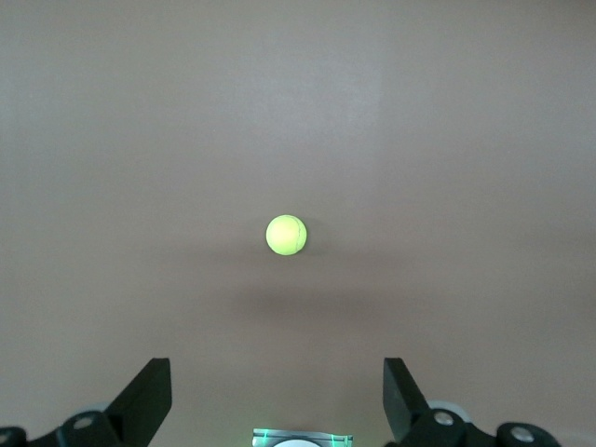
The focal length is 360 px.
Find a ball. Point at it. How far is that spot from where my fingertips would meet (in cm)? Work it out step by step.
Where the fingertips would meet: pixel (278, 364), depth ~ 16.4 cm
Ball: pixel (287, 234), depth ~ 57.0 cm
Ahead = object depth - fingertip depth = 57.0 - 16.4 = 40.6 cm
Right of the fingertips ~ -1.1 cm
Down from the fingertips ~ -5.2 cm
Straight-line distance = sqrt(ahead**2 + right**2 + down**2) = sqrt(40.6**2 + (-1.1)**2 + (-5.2)**2) = 40.9 cm
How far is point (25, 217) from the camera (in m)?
0.64
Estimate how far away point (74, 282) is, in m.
0.66
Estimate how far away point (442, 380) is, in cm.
67.1
